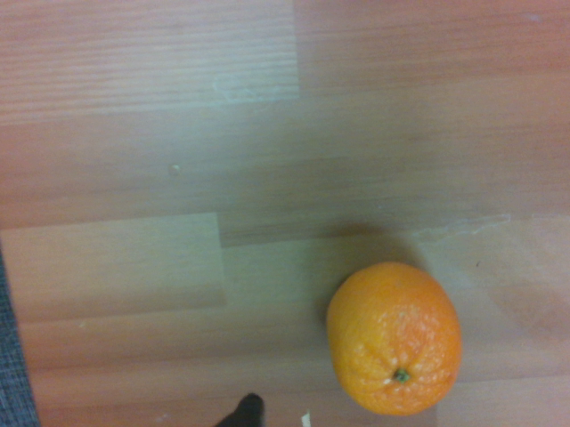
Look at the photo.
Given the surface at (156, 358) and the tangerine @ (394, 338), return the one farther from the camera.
The surface at (156, 358)

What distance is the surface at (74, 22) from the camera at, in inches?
7.6 inches

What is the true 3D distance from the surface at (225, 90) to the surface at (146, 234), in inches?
2.5 inches

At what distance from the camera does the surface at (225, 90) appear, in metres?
0.198 metres

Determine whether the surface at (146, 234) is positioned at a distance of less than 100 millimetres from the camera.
No

